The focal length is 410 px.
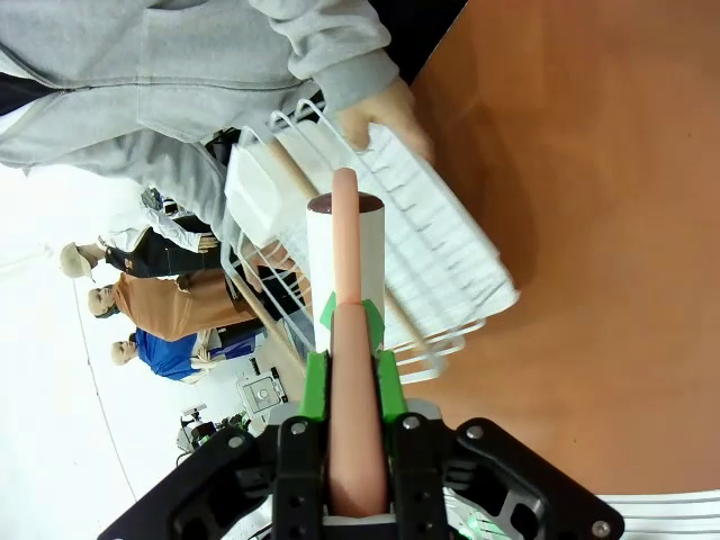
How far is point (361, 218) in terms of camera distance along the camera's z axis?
0.179 meters

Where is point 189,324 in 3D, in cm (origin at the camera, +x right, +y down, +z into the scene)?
(-100.6, 27.6, 225.0)

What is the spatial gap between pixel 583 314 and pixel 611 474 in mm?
204

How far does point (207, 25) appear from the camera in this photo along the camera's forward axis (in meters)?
0.392

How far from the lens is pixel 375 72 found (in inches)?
15.33

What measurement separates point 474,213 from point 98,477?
5771 mm

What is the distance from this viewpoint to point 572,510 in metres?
0.075

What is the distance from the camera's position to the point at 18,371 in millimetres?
4034

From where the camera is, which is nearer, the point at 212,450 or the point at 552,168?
the point at 212,450

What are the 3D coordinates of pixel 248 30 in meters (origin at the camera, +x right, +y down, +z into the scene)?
(-0.137, -0.299, 0.419)

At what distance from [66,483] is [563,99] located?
19.958 feet

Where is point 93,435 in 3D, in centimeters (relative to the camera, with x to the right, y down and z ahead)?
(-353.2, 209.6, 430.3)

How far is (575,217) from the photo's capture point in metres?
0.371

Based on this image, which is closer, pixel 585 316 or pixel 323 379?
pixel 323 379

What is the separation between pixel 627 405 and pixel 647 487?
11.0 centimetres

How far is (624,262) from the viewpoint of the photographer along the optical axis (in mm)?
333

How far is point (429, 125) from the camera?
1.731ft

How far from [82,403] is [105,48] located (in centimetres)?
563.5

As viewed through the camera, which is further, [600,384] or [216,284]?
[216,284]

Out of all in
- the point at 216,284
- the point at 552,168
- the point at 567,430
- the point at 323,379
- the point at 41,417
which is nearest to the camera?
the point at 323,379

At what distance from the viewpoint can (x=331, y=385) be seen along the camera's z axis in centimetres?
14.1

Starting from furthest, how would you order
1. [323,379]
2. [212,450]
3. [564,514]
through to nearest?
1. [323,379]
2. [212,450]
3. [564,514]

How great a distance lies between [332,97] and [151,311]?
2.204m
